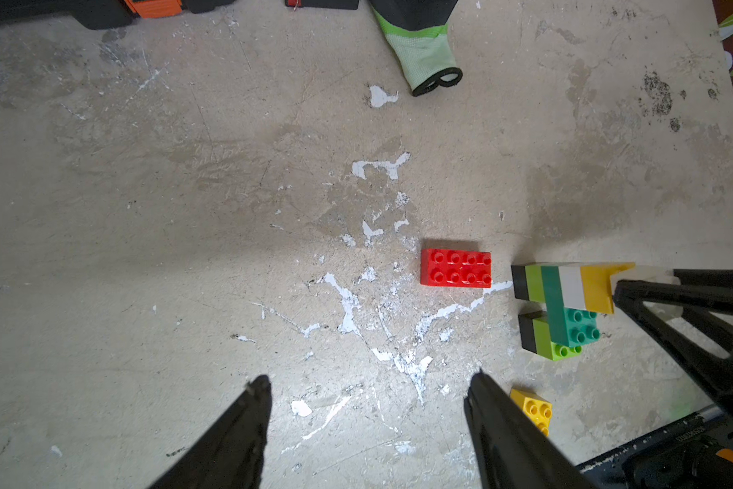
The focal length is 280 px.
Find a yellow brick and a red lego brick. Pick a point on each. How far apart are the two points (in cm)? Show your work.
Yellow brick: at (597, 273), depth ≈ 20.9 cm
Red lego brick: at (451, 268), depth ≈ 25.9 cm
Offset across the image ≈ 9.4 cm
Depth offset = 25.9 - 20.9 = 5.0 cm
Total distance = sqrt(offset across the image^2 + depth offset^2) = sqrt(9.4^2 + 5.0^2) = 10.6 cm
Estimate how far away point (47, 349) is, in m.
0.20
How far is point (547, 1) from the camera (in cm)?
34.5
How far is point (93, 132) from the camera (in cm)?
22.0
